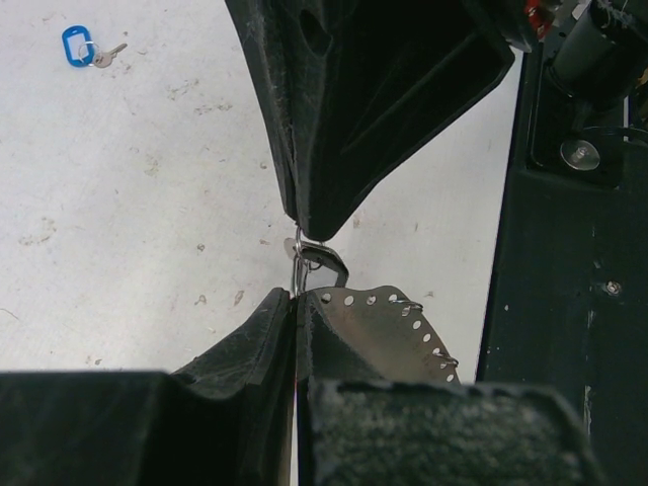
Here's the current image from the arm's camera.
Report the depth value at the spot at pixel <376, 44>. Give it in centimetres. 9.8
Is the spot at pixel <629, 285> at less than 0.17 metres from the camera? no
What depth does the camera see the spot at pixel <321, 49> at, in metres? 0.092
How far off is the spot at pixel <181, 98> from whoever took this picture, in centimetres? 34.8
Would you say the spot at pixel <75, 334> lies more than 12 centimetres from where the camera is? yes
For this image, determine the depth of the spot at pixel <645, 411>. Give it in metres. 0.268
